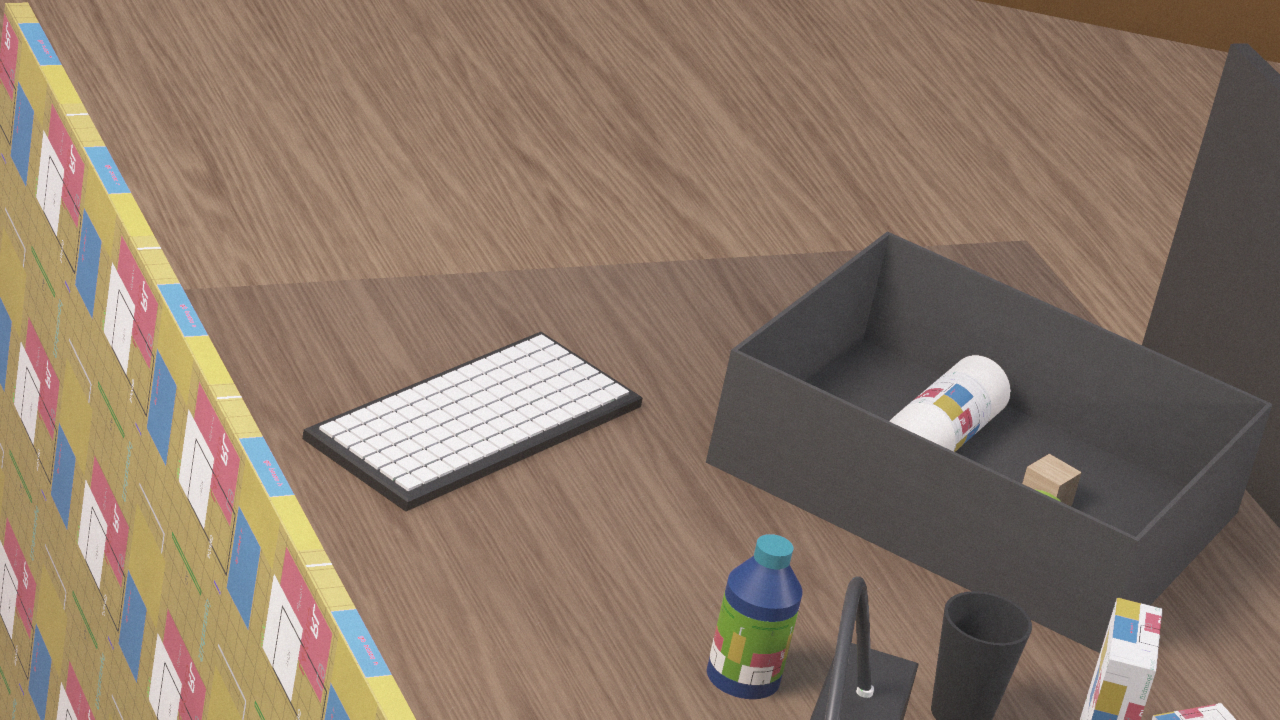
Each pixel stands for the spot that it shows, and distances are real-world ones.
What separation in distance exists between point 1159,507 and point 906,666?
1.912 feet

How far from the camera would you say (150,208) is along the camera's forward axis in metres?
5.015

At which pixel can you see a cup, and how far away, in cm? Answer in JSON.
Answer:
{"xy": [977, 654], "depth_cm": 297.0}

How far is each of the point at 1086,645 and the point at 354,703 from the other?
0.894 metres

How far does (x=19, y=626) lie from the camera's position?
128.03 inches

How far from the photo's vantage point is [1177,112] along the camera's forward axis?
5832 mm

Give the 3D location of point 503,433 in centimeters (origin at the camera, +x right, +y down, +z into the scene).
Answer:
(-12.0, 6.5, 324.7)

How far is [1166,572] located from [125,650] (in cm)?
91.6

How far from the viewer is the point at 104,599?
3.002 m

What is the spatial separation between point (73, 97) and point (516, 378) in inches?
20.14

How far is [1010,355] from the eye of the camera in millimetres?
3444

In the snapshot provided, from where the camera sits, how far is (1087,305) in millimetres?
5254

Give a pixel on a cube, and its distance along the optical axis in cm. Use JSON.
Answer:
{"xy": [1053, 478], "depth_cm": 330.4}

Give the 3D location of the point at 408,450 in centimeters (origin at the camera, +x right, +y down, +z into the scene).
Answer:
(-20.0, 7.8, 319.6)

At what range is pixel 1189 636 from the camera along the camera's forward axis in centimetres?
320.0

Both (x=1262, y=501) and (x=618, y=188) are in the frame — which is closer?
(x=1262, y=501)

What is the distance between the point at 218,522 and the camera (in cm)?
271.5

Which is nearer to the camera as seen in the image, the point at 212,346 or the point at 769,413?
the point at 212,346
